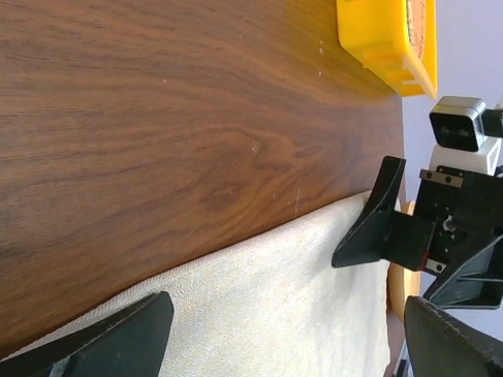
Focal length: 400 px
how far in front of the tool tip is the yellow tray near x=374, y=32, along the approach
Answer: Something like 28.2cm.
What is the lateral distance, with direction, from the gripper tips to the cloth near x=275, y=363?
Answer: 1.1cm left, approximately.
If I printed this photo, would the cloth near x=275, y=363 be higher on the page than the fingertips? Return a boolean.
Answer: False.
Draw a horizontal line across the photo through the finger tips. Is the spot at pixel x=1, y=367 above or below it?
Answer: In the photo, the spot at pixel x=1, y=367 is below the finger tips.
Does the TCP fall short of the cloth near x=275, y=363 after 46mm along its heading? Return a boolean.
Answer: false
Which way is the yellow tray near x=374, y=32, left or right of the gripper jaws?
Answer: That's right.
